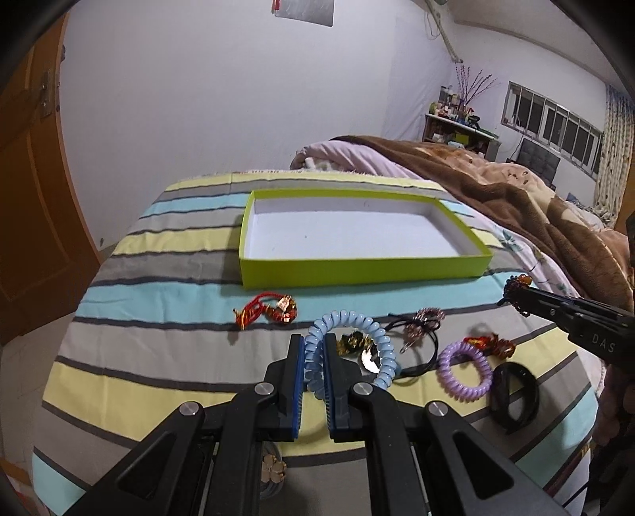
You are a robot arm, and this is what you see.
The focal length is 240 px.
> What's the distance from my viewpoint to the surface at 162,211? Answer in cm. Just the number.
31.8
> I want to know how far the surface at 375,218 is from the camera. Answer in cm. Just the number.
32.8
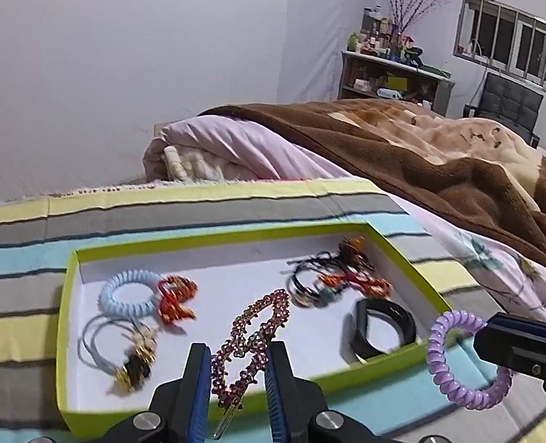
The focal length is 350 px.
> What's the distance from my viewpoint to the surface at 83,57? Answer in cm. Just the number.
101.8
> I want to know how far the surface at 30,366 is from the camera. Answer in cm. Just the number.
18.4
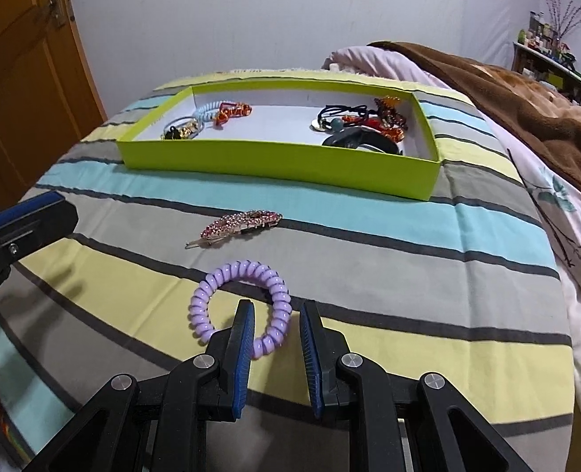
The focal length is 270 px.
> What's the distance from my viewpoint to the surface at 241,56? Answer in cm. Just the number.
109.2
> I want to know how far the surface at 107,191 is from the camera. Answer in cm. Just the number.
21.6
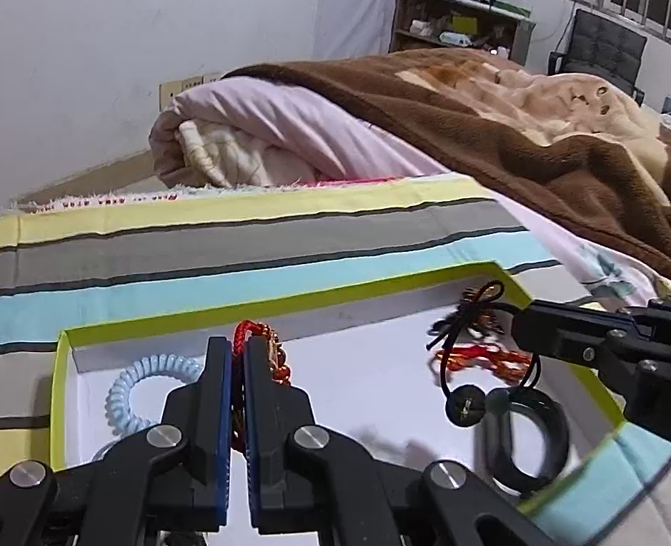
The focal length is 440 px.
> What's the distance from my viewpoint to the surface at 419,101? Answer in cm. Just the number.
69.6
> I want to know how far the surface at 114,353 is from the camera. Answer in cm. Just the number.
20.5
